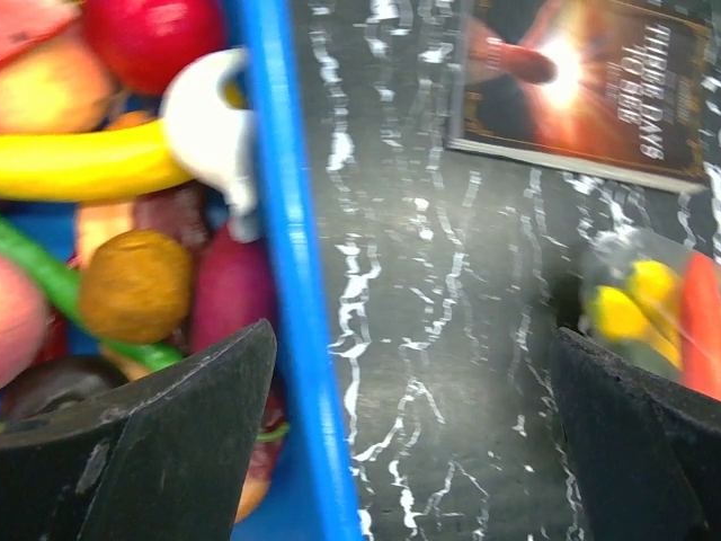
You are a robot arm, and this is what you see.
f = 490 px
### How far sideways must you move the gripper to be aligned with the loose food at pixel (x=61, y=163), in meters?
0.18 m left.

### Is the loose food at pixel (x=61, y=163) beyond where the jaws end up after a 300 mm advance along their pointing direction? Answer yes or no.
No.

